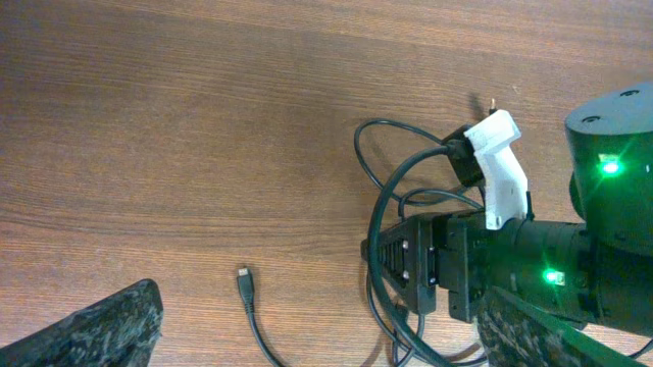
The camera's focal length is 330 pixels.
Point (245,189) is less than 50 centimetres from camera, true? yes
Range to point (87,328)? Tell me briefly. Roughly 6.6 centimetres.
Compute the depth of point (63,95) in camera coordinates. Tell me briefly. 36.8 centimetres or so.
